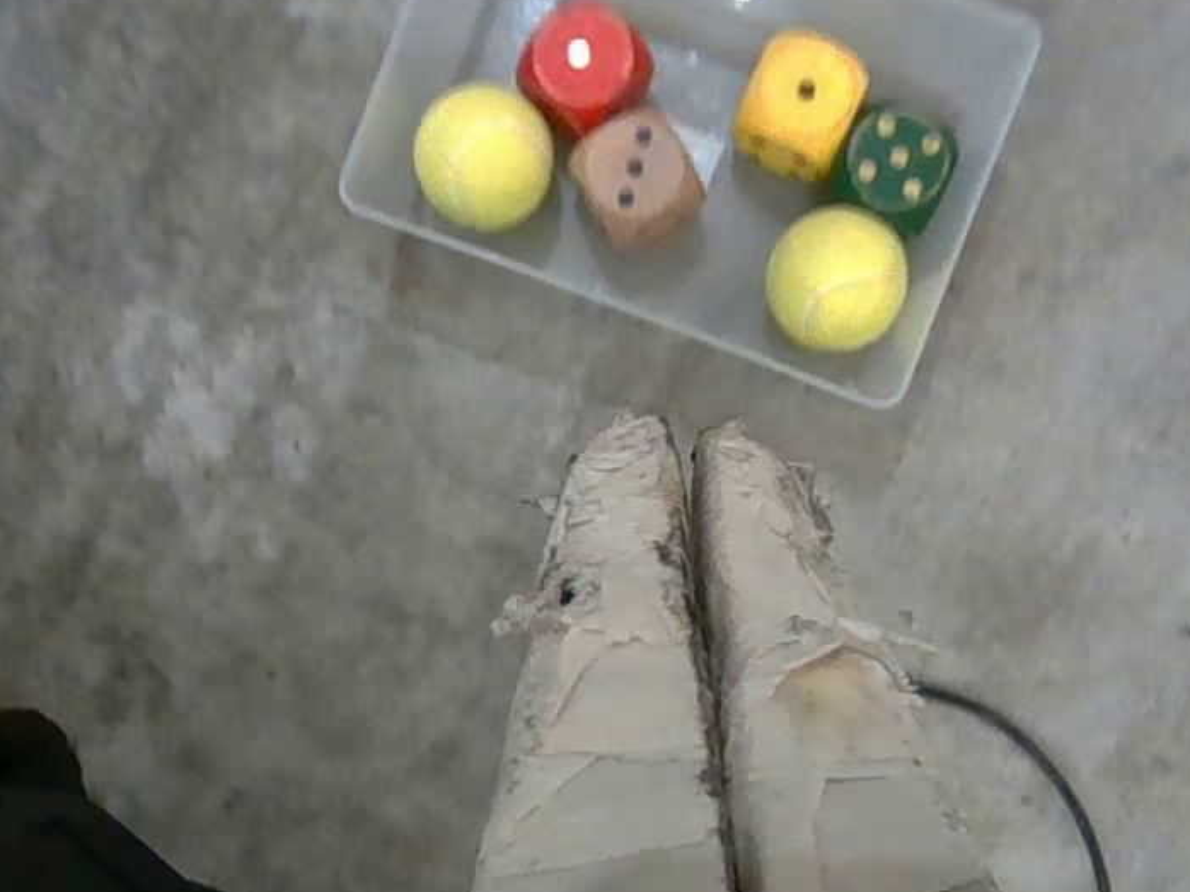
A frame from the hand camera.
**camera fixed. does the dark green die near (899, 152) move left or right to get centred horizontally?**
left

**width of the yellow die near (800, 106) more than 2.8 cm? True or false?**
true

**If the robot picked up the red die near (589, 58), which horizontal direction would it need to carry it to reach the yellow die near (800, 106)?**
right

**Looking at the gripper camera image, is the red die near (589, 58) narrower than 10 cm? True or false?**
true

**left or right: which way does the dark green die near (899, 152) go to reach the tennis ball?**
left

